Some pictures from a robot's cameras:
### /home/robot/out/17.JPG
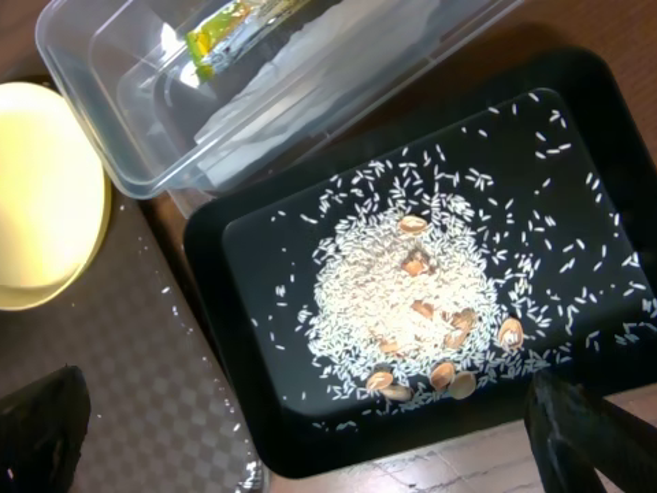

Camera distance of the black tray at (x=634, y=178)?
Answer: 10.2 inches
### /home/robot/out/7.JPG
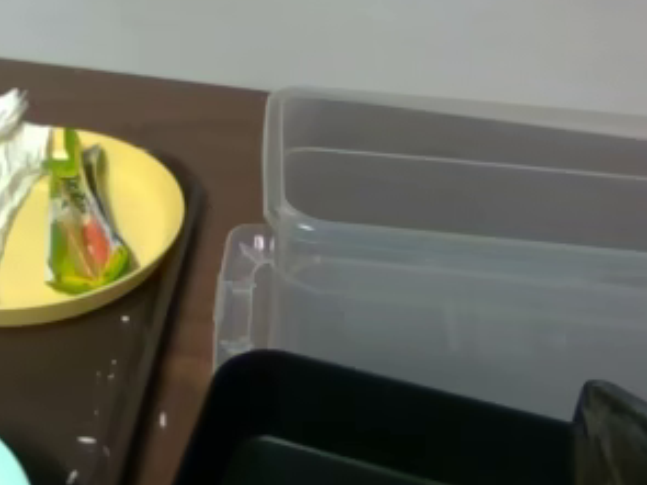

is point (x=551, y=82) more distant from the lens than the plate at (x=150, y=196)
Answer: yes
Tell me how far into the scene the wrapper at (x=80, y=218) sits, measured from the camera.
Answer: 15.3 inches
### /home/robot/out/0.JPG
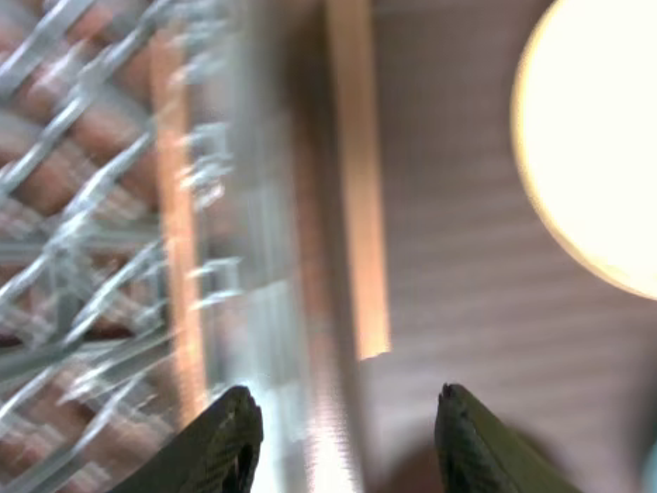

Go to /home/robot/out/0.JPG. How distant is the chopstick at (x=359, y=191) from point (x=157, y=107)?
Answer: 4.4 inches
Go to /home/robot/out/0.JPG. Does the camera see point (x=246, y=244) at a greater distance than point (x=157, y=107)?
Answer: no
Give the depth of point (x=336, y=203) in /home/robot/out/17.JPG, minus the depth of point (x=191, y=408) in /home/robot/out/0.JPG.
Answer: 3.0 inches
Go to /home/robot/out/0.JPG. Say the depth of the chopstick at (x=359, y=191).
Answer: 9.5 inches
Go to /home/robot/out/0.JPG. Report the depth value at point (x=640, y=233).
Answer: 9.5 inches
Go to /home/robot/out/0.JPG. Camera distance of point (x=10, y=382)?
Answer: 9.2 inches
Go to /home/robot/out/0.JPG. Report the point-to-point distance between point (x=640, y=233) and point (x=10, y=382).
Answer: 13.3 inches
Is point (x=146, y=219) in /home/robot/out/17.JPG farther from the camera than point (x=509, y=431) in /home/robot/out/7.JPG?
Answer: yes
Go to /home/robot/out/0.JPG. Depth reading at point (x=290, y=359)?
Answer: 9.2 inches
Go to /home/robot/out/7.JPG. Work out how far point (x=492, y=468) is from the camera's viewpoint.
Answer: 11.8 inches
